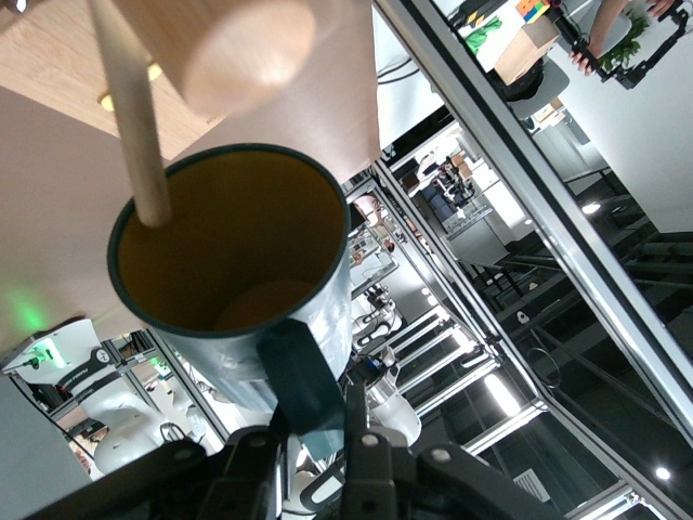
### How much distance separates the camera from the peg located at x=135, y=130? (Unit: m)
Roughly 0.118 m.

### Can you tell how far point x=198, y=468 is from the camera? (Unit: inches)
Roughly 4.2 in.

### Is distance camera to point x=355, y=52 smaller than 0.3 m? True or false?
False.

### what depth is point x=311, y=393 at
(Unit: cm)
Roughly 11.8 cm.

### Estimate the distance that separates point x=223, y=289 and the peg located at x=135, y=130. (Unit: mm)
Roughly 97 mm.

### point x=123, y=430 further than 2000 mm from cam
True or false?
False.

